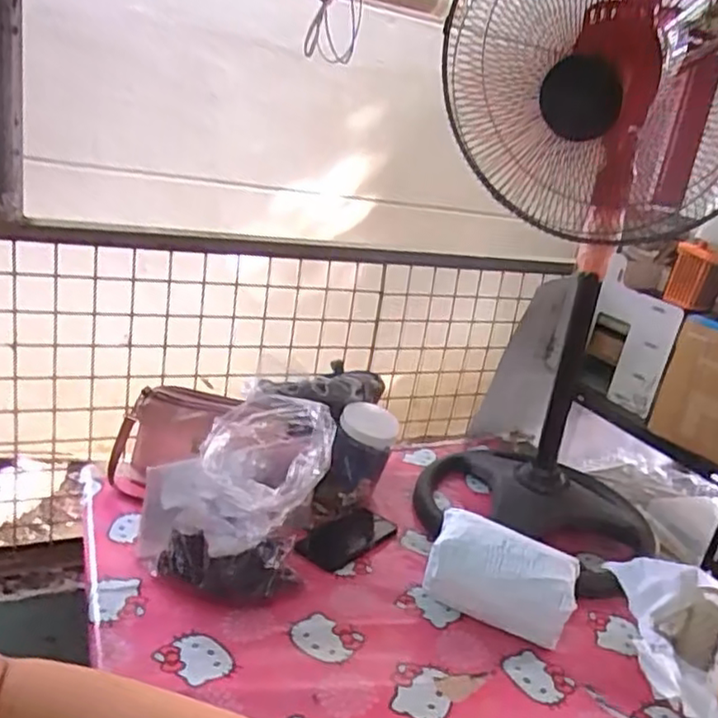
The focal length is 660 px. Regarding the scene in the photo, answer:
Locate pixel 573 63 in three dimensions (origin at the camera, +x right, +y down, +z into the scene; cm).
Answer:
(23.8, -32.9, 73.3)

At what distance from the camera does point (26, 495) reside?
3.507ft

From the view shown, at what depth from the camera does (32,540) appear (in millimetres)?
1089

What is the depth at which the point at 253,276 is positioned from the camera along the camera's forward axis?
1090 mm

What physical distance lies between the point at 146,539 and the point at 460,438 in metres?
0.734

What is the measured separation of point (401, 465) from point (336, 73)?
1.297 meters

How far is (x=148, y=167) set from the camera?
2207 mm

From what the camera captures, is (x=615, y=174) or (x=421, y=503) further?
(x=421, y=503)

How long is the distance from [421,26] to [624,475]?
5.133ft

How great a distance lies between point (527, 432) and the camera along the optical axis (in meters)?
1.433

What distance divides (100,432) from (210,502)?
354 mm

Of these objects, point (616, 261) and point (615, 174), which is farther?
point (616, 261)

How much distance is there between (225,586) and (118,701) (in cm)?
47.0

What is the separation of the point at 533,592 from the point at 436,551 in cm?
13.0

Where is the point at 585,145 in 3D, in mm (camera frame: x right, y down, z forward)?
(291, -274, 847)

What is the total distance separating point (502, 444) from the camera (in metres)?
1.393

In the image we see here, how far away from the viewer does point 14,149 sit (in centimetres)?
83.7

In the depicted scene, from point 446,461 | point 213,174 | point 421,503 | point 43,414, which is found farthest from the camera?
point 213,174

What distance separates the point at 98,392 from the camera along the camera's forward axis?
3.441 ft

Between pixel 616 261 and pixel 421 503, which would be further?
pixel 616 261

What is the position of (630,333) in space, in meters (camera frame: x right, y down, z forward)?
(0.513, -0.048, 1.249)

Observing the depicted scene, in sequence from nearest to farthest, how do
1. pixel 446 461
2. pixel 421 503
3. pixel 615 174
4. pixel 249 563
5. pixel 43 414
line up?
1. pixel 249 563
2. pixel 615 174
3. pixel 43 414
4. pixel 421 503
5. pixel 446 461

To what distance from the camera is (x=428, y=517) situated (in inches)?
43.31
